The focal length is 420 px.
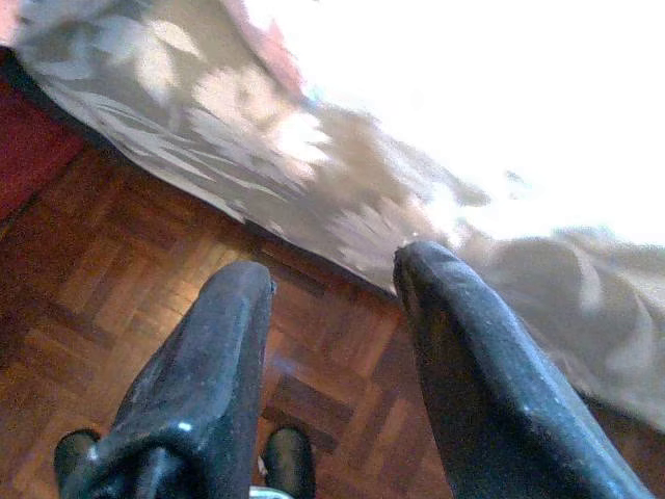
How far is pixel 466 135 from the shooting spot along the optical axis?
0.28 metres

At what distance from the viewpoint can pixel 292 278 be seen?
700 mm

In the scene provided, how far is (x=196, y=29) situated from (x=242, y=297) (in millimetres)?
270

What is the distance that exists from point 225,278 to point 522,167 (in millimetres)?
249

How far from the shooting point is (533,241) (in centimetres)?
28.1

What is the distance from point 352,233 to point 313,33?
15.8 centimetres

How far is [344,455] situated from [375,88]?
22.95 inches

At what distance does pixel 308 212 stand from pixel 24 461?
62.9 cm

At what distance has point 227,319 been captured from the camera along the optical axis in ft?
0.23

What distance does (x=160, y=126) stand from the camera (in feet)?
1.20

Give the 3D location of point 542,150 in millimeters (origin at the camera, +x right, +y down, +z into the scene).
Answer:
(142, -65, 272)

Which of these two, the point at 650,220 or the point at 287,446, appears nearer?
the point at 650,220

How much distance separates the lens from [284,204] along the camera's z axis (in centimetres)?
38.6

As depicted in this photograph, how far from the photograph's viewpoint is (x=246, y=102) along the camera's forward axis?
0.29m

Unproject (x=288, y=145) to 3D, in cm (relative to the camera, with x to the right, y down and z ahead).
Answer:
(-2.8, -7.5, 30.3)

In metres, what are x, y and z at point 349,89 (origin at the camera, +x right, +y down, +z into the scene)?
(0.015, -0.106, 0.278)

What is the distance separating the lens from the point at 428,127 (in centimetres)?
27.7

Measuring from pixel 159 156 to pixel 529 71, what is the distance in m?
0.35

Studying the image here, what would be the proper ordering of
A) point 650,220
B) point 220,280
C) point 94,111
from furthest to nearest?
point 94,111 > point 650,220 > point 220,280

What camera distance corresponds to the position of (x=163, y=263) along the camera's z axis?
27.47 inches

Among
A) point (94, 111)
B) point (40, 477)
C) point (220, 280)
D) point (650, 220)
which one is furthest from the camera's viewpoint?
point (40, 477)

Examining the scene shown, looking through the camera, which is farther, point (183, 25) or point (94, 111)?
point (94, 111)

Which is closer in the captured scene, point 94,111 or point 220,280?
point 220,280
